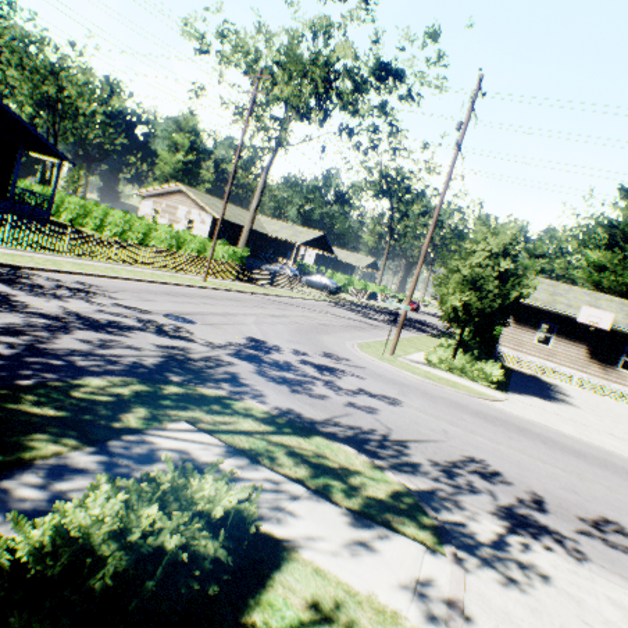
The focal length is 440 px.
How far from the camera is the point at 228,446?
21.5 feet

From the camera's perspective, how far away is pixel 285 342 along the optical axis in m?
15.7

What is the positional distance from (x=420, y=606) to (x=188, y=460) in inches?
127

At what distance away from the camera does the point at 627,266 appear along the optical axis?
1453 inches

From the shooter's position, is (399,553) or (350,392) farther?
(350,392)

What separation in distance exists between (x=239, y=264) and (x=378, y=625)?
28.9 m

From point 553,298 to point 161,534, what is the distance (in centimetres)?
3184

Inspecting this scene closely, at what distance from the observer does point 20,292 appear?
1200 cm

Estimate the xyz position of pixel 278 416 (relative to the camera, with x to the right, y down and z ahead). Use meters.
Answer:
(-0.65, 1.91, 8.32)

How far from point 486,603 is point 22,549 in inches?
177

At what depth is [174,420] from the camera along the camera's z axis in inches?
271

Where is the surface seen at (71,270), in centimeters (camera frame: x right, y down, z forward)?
(-905, -162, 1685)

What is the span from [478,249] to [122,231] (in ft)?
93.3

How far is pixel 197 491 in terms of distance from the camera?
4006 millimetres

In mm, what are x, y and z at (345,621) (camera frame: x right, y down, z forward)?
(288, 2798, 4014)

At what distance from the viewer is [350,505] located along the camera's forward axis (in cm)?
590

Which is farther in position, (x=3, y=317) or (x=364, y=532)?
(x=3, y=317)

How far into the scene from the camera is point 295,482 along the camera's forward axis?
6062 mm

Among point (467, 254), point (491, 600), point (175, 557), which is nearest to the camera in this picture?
point (175, 557)

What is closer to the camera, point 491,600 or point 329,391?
point 491,600

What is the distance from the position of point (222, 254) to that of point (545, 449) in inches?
1030

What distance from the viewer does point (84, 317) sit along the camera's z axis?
11.4 metres

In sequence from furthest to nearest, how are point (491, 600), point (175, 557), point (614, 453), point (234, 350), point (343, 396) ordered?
point (614, 453)
point (234, 350)
point (343, 396)
point (491, 600)
point (175, 557)
